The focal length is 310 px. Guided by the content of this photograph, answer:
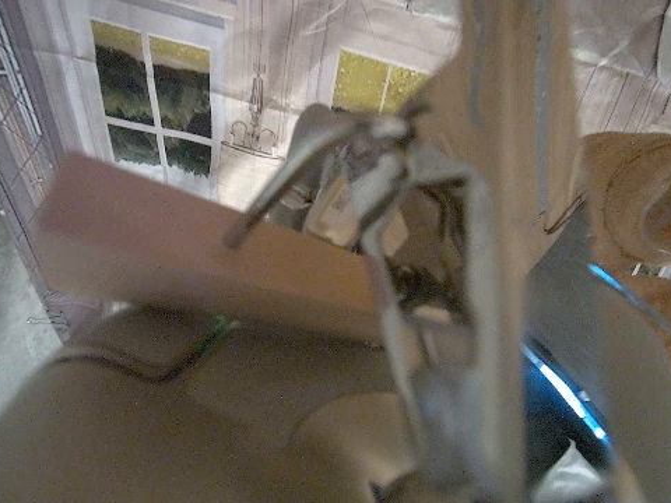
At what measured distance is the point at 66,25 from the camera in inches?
18.74

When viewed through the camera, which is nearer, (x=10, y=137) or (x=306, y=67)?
(x=306, y=67)

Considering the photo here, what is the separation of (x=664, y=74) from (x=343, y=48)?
483mm

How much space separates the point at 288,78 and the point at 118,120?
0.292m

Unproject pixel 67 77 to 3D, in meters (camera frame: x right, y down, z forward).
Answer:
(-0.402, -0.243, 0.509)

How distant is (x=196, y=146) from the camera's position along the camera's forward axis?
550 millimetres

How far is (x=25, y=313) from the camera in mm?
850

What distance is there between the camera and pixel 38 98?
1.708ft

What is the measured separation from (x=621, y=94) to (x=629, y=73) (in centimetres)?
2.6

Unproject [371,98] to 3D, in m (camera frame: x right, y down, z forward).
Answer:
(0.056, -0.216, 0.480)

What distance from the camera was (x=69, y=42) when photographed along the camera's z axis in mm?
487

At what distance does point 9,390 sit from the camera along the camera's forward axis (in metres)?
0.847

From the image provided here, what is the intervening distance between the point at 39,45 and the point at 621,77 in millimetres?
847

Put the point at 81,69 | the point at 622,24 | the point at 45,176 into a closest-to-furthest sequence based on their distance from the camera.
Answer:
the point at 622,24
the point at 81,69
the point at 45,176

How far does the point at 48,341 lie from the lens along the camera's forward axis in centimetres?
94.4

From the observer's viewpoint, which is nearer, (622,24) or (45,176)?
(622,24)

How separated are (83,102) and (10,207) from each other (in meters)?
0.254

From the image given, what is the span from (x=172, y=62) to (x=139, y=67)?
0.052m

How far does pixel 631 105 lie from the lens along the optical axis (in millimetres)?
450

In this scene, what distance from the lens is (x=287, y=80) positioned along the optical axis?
47.9cm

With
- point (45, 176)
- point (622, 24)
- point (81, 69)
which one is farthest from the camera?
point (45, 176)

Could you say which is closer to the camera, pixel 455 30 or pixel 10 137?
pixel 455 30

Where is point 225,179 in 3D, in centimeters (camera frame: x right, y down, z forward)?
(-18.7, -11.4, 55.7)
